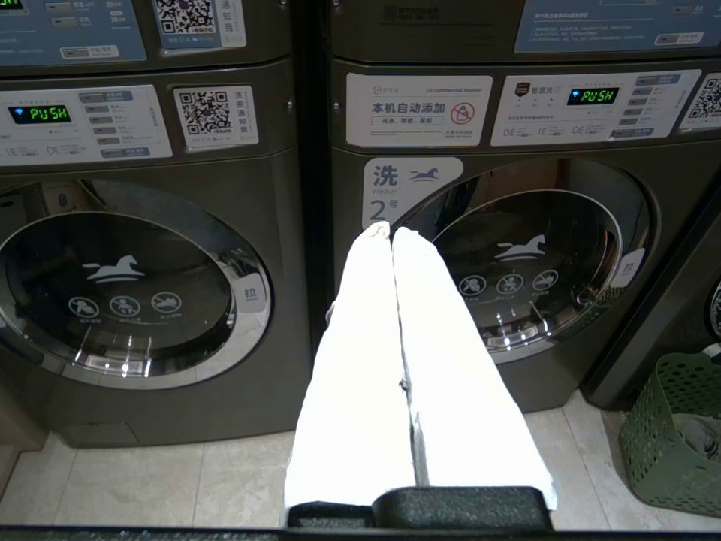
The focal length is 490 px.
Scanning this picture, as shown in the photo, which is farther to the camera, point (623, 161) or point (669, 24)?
point (623, 161)

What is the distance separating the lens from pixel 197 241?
80.9 cm

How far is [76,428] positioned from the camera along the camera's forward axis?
118.7cm

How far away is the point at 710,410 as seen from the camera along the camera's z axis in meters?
1.271

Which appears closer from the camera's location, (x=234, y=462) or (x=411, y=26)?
(x=411, y=26)

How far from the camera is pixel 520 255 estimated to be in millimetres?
928

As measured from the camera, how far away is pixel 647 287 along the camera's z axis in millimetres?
1098

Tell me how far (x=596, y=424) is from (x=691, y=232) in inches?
25.16

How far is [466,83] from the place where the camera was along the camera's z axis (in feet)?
2.142

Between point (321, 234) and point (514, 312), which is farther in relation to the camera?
point (514, 312)

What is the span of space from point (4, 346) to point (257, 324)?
1.631ft

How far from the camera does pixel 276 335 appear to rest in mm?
1018

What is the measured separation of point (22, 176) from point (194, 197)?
23.3 cm

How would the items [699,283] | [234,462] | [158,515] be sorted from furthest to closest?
[234,462] > [158,515] > [699,283]

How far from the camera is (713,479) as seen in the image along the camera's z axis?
1071 millimetres

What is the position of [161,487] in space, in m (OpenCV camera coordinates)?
(-0.497, 0.540, 1.209)

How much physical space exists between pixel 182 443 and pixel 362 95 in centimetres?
103.5

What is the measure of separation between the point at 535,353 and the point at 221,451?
0.825m

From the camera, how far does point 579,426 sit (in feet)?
4.480

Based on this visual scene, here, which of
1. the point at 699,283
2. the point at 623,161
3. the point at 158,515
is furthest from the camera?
the point at 158,515

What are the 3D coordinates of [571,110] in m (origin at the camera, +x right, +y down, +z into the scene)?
(0.293, -0.223, 0.698)

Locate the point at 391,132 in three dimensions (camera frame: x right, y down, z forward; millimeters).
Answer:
(43, -194, 701)

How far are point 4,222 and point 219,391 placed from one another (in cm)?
56.3
